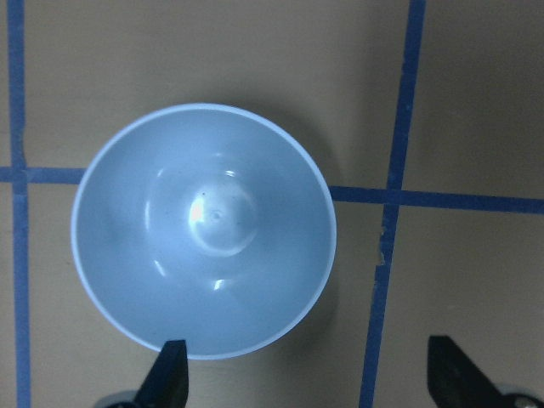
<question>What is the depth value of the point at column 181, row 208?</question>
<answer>24.7cm</answer>
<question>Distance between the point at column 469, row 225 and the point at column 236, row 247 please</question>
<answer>15.5cm</answer>
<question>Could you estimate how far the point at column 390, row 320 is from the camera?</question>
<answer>27.8cm</answer>
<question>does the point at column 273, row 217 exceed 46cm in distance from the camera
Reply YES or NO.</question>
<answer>NO</answer>
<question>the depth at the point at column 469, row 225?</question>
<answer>26.4cm</answer>
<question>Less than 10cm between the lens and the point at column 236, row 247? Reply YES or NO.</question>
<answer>NO</answer>
